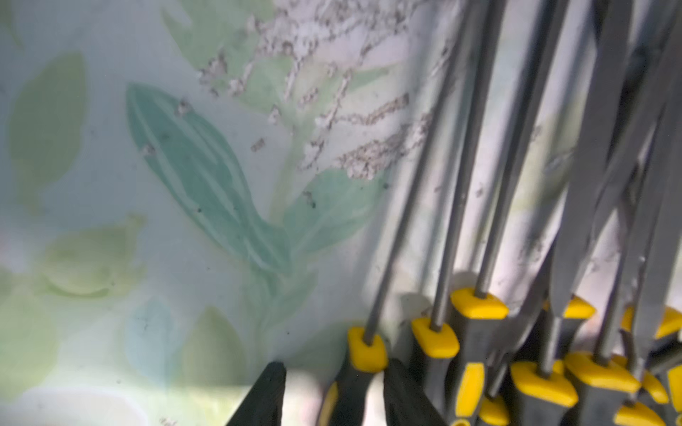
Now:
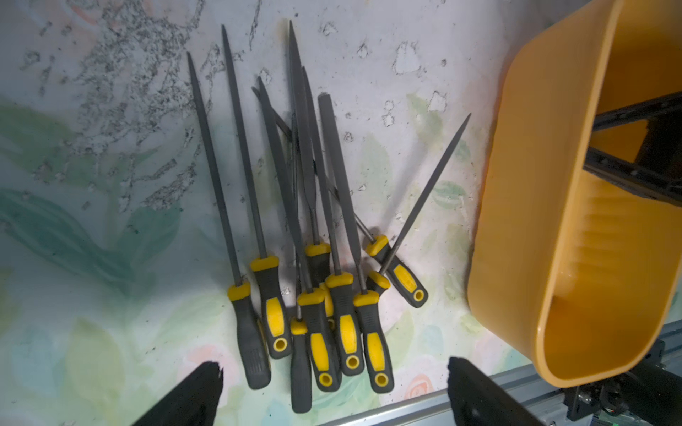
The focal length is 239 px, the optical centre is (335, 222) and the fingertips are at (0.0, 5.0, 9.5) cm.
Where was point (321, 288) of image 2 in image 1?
[557, 371]
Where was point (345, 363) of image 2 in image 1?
out of view
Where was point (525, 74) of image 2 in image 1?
out of view
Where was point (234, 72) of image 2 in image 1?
out of view
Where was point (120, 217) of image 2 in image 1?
[299, 175]
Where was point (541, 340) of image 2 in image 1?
out of view
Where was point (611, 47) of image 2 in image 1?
out of view
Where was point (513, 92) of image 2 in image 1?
out of view
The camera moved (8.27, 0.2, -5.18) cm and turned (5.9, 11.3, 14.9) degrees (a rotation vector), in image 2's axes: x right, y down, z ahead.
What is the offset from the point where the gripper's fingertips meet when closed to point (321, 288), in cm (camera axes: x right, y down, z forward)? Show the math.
Match in image 1: (557, 371)
Lens distortion: small
Corrected for the turn = (557, 371) rotated by (-5.9, -11.3, -14.9) degrees = (520, 328)
Disparity in x = 520 - 321 = 199 px
Pixels from centre = 520 - 335 = 185 px
Depth = (focal length · move right - pixels from centre · move ahead) / disparity = (239 · 8.27 - 185 · (-5.18)) / 199 = (1976.53 - (-958.3)) / 199 = 2934.83 / 199 = 14.7 cm
Right of the camera ≈ -0.8 cm
Down from the camera ≈ 3.8 cm
Offset = (right, down, depth) - fingertips = (-0.8, 3.8, 14.7) - (0.0, 5.0, 9.5) = (-0.8, -1.2, 5.2) cm
Between the fingers? no
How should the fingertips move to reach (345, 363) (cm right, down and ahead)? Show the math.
Match in image 1: out of view, so can't triangulate
Depth by eye ≈ 14.7 cm
Right of the camera ≈ 0.7 cm
Down from the camera ≈ 8.1 cm
Offset = (right, down, depth) - fingertips = (0.7, 8.1, 14.7) - (0.0, 5.0, 9.5) = (0.7, 3.1, 5.2) cm
Between the fingers? no
